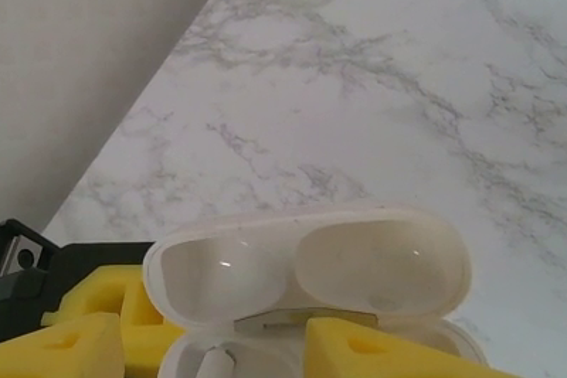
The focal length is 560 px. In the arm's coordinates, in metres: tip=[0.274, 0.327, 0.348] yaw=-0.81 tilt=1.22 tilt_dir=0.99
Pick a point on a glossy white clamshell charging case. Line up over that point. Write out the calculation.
Glossy white clamshell charging case: pixel (305, 271)
Going straight down, the gripper lands at: (270, 372)
Offset right in the picture ≈ 0.014 m
Offset up in the picture ≈ 0.013 m
Picture right, in the arm's axes = (cos(yaw), sin(yaw)) = (cos(-0.81), sin(-0.81)) = (0.689, -0.724)
Picture up, in the arm's axes = (-sin(yaw), cos(yaw)) = (0.724, 0.689)
Move = offset right * picture right + offset up * picture up = 0.014 * (0.689, -0.724) + 0.013 * (0.724, 0.689) = (0.019, -0.001) m
Goal = tip + move = (0.274, 0.327) + (0.019, -0.001) = (0.293, 0.326) m
Length of the move = sqrt(0.019^2 + (-0.001)^2) = 0.019 m
Lined up before moving (within 0.02 m)? 0.019 < 0.02, so yes
